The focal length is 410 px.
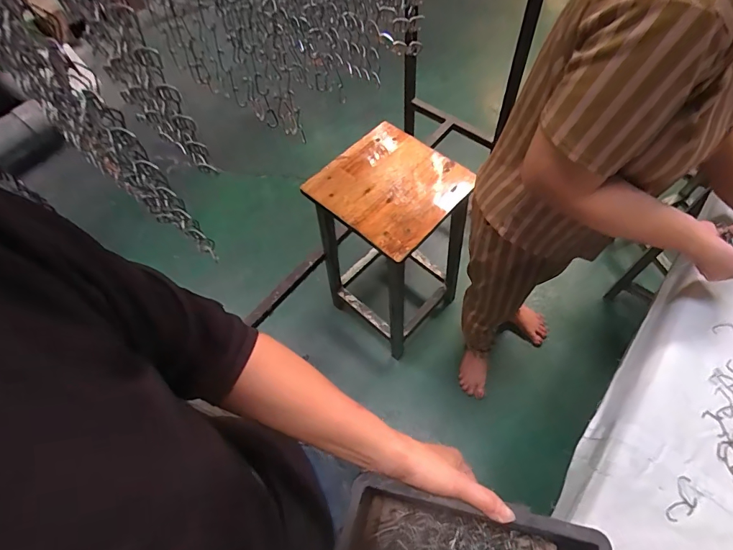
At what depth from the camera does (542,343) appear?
4.404ft

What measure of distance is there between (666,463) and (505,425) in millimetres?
795

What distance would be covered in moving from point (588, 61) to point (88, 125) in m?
0.55

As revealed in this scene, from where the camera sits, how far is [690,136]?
1.399 ft

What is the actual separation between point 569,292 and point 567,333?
0.568 feet

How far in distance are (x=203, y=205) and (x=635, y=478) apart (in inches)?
59.26

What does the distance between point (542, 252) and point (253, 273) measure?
115.1cm

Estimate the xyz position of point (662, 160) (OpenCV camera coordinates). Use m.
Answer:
(0.348, -0.134, 0.455)

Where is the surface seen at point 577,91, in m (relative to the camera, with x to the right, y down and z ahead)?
(0.213, -0.184, 0.396)

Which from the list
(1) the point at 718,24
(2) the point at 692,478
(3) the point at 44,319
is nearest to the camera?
(3) the point at 44,319

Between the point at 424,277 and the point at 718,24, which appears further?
the point at 424,277

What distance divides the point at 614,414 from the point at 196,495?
544 millimetres

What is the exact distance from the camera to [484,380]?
1.30 metres

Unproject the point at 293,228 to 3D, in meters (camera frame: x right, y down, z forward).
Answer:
(-0.271, -0.178, 1.627)

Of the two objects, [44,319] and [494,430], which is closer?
[44,319]

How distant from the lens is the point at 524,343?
1.35 meters

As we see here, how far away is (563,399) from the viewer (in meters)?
1.24

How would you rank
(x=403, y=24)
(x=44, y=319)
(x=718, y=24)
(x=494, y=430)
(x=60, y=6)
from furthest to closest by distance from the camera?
1. (x=494, y=430)
2. (x=403, y=24)
3. (x=60, y=6)
4. (x=718, y=24)
5. (x=44, y=319)

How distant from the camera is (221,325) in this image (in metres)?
0.37

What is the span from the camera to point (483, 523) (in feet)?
1.50

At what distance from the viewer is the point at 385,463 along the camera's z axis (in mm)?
391

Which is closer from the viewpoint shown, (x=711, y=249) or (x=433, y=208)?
(x=711, y=249)

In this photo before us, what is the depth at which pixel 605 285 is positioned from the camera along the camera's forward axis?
4.738ft
